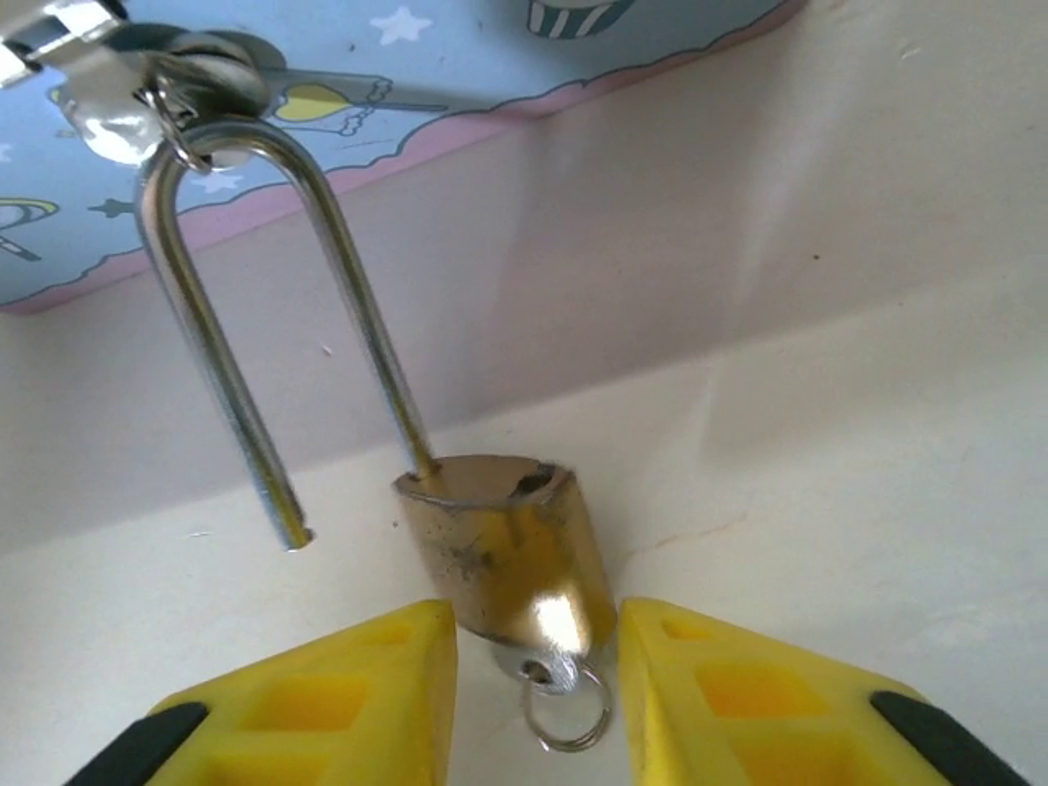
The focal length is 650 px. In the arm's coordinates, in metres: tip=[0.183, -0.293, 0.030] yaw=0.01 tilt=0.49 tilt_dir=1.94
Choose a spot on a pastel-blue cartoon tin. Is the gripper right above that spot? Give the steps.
Pastel-blue cartoon tin: at (411, 67)
Going straight down, the gripper lands at: (535, 631)
Offset right in the image ≈ -0.012 m
Offset up in the image ≈ 0.077 m
Image right, in the arm's axes = (cos(yaw), sin(yaw)) = (cos(0.01), sin(0.01)) = (1.000, 0.010)
Image up, in the arm's axes = (-sin(yaw), cos(yaw)) = (-0.010, 1.000)
Move = offset right × image right + offset up × image up = -0.012 × (1.000, 0.010) + 0.077 × (-0.010, 1.000) = (-0.013, 0.077) m
Target = tip + move = (0.183, -0.293) + (-0.013, 0.077) = (0.170, -0.216) m
Distance to move = √((-0.013)² + 0.077²) = 0.078 m
Lined up (within 0.02 m)? 0.078 ≥ 0.02, so no
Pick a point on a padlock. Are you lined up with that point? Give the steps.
Padlock: at (510, 559)
Going straight down, the gripper lands at: (535, 631)
Offset right in the image ≈ -0.002 m
Offset up in the image ≈ 0.012 m
Image right, in the arm's axes = (cos(yaw), sin(yaw)) = (cos(0.01), sin(0.01)) = (1.000, 0.010)
Image up, in the arm's axes = (-sin(yaw), cos(yaw)) = (-0.010, 1.000)
Move = offset right × image right + offset up × image up = -0.002 × (1.000, 0.010) + 0.012 × (-0.010, 1.000) = (-0.002, 0.012) m
Target = tip + move = (0.183, -0.293) + (-0.002, 0.012) = (0.181, -0.281) m
Distance to move = √((-0.002)² + 0.012²) = 0.012 m
Lined up (within 0.02 m)? 0.012 < 0.02, so yes
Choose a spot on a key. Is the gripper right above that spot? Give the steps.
Key: at (549, 668)
Going straight down, the gripper lands at: (535, 631)
Offset right in the image ≈ 0.001 m
Offset up in the image ≈ -0.008 m
Image right, in the arm's axes = (cos(yaw), sin(yaw)) = (cos(0.01), sin(0.01)) = (1.000, 0.010)
Image up, in the arm's axes = (-sin(yaw), cos(yaw)) = (-0.010, 1.000)
Move = offset right × image right + offset up × image up = 0.001 × (1.000, 0.010) + (-0.008) × (-0.010, 1.000) = (0.001, -0.008) m
Target = tip + move = (0.183, -0.293) + (0.001, -0.008) = (0.184, -0.301) m
Distance to move = √(0.001² + (-0.008)²) = 0.008 m
Lined up (within 0.02 m)? 0.008 < 0.02, so yes
